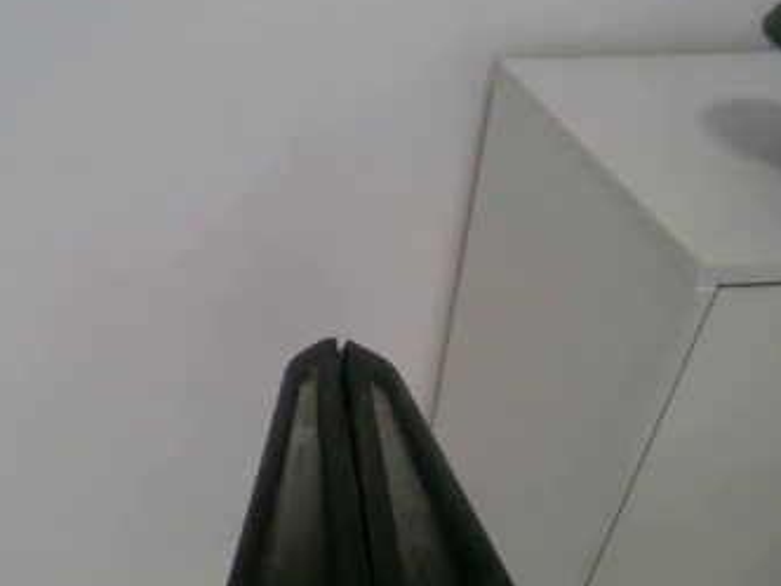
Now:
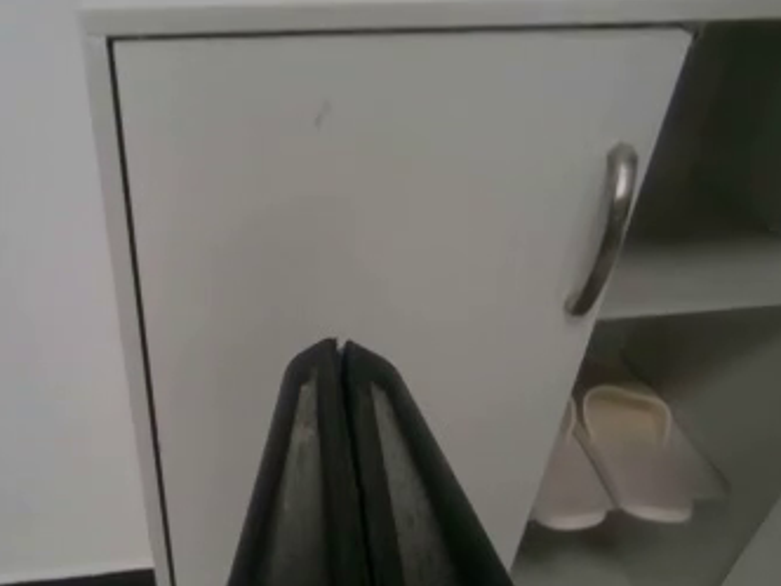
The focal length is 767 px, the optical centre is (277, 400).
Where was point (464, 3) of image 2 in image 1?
out of view
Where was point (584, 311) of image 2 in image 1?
out of view
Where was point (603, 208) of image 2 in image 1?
out of view
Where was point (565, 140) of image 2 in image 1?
out of view
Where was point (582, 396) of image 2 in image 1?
out of view
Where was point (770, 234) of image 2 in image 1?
out of view
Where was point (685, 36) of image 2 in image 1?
out of view
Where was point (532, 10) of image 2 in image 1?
out of view
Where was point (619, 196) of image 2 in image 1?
out of view
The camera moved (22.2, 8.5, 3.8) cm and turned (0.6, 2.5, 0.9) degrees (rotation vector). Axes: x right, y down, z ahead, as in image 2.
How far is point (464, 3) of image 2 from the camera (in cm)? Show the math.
In image 1: out of view, so can't triangulate
Estimated depth ≈ 27.7 cm
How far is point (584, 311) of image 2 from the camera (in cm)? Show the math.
In image 1: out of view, so can't triangulate
Estimated depth ≈ 38.3 cm
